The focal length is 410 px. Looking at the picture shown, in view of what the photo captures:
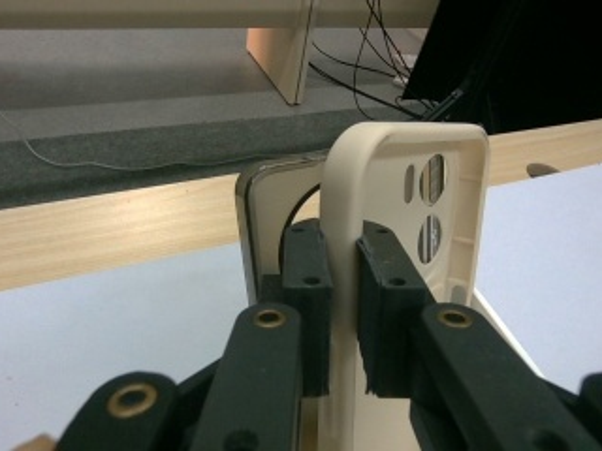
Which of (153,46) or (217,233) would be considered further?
(153,46)

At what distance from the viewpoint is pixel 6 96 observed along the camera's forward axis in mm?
1541

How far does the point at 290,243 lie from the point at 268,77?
6.431 feet

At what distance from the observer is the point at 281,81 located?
70.86 inches

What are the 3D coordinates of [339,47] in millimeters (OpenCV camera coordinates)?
(213, -977, 2237)

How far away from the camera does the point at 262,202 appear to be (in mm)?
125

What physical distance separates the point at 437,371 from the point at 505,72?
1.528 metres

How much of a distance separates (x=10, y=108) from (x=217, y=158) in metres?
0.804

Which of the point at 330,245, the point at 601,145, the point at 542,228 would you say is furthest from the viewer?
the point at 601,145

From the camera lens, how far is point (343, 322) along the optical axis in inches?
4.03

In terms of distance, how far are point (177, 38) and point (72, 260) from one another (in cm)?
209.9

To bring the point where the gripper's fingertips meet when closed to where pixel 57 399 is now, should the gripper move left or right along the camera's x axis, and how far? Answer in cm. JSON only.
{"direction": "left", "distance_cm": 13.3}

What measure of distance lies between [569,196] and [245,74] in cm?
174.8

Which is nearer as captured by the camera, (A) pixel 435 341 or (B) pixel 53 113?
(A) pixel 435 341

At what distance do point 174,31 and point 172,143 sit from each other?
3.288 ft

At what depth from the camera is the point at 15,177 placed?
1260 millimetres

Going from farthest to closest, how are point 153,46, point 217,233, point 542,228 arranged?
point 153,46, point 542,228, point 217,233

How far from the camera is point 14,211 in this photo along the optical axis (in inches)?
12.44

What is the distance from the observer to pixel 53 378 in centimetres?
21.1

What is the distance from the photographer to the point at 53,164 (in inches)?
51.92

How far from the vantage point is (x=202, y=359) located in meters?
0.230

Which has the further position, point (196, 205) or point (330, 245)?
point (196, 205)

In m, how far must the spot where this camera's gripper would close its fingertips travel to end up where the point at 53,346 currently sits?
0.192

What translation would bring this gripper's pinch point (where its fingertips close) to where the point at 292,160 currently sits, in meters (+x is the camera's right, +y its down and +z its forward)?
(-0.013, -0.028, 0.015)

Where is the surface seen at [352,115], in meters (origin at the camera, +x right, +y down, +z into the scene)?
(0.227, -0.481, 1.782)

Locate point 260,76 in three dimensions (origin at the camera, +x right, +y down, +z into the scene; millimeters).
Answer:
(-190, -705, 1922)

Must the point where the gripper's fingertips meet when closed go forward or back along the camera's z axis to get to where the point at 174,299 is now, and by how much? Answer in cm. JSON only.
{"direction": "forward", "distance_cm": 14.1}
